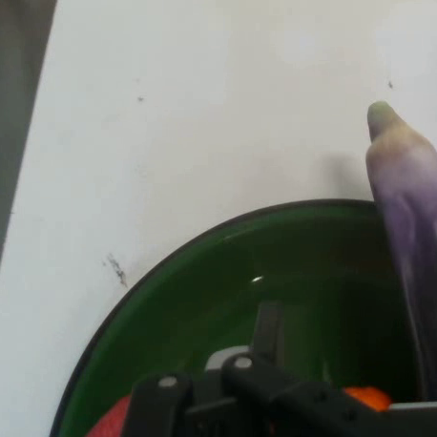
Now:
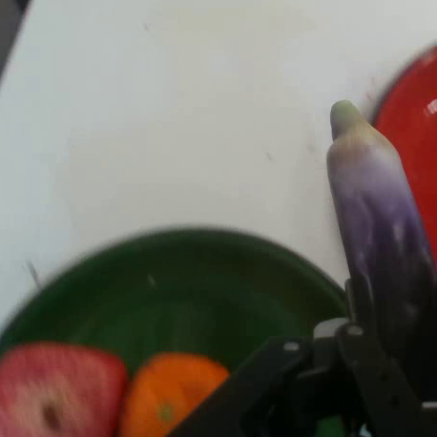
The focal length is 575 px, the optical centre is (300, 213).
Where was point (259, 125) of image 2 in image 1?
[374, 44]
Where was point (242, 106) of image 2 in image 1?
[349, 22]
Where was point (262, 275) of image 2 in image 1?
hidden
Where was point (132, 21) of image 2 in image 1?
out of view
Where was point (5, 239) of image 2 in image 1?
[78, 227]
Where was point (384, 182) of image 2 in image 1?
moved
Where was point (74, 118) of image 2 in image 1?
[142, 68]
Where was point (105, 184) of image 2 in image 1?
[189, 146]
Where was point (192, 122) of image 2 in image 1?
[287, 53]
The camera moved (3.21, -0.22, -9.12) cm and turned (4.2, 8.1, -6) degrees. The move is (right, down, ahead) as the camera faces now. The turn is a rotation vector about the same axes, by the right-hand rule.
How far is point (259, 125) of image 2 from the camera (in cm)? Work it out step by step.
Same point in image 1: (374, 44)
Lens distortion: small
Without the rotation = (374, 44) rotated by (-4.2, -8.1, 6) degrees = (306, 94)
Disparity in x = 306 − 259 = 47 px
Pixels from centre = 306 − 300 = 6 px
Depth = (focal length × move right − pixels from centre × move ahead) / disparity = (575 × 3.21 − 6 × (-9.12)) / 47 = (1845.75 − (-54.72)) / 47 = 1900.47 / 47 = 40.4 cm
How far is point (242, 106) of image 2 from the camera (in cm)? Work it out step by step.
Same point in image 1: (349, 22)
Lens distortion: small
Without the rotation = (349, 22) rotated by (-4.2, -8.1, 6) degrees = (285, 70)
Disparity in x = 285 − 242 = 43 px
Pixels from centre = 285 − 300 = -15 px
Depth = (focal length × move right − pixels from centre × move ahead) / disparity = (575 × 3.21 − (-15) × (-9.12)) / 43 = (1845.75 − 136.8) / 43 = 1708.95 / 43 = 39.7 cm
